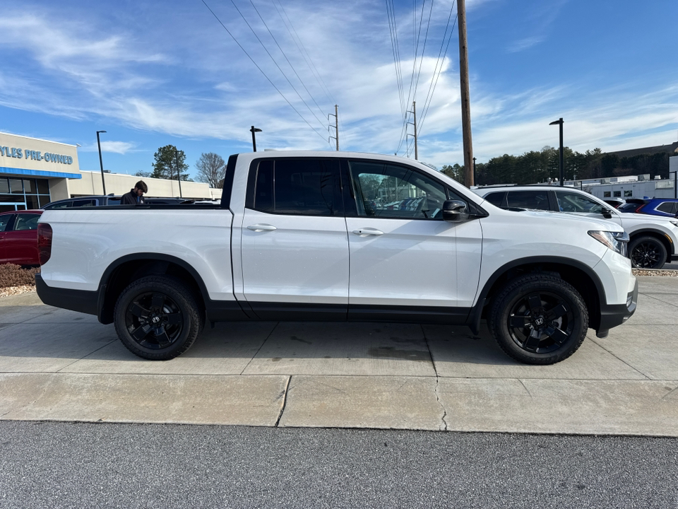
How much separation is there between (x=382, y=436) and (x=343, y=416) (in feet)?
1.19

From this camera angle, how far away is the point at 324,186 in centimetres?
403

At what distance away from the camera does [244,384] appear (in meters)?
3.74

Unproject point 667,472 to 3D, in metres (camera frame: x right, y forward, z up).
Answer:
(1.88, 2.54, -1.25)

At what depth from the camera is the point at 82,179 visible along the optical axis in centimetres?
3853

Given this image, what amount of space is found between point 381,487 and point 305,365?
175cm

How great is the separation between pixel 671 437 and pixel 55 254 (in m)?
5.18

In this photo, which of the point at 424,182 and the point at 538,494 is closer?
the point at 538,494

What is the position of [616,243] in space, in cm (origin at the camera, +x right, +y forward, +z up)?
(245, 391, 10)

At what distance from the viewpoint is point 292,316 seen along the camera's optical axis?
4047 mm

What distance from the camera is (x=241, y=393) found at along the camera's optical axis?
3.57 meters

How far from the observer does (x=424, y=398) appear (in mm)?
3441

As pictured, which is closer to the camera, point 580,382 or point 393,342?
point 580,382

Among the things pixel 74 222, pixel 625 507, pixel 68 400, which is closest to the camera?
pixel 625 507

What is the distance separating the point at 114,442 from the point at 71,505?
0.60m

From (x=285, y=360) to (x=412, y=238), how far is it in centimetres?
167

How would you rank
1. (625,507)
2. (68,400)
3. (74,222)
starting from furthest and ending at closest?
(74,222) → (68,400) → (625,507)

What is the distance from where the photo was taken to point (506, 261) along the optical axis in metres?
3.82

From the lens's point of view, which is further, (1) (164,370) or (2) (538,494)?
(1) (164,370)

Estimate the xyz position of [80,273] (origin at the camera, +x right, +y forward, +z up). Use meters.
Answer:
(-2.43, 4.18, -0.18)

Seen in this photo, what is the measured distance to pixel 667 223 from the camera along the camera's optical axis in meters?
8.82

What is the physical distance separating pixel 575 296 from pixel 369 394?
77.2 inches

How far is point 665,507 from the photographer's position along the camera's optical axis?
2271 mm
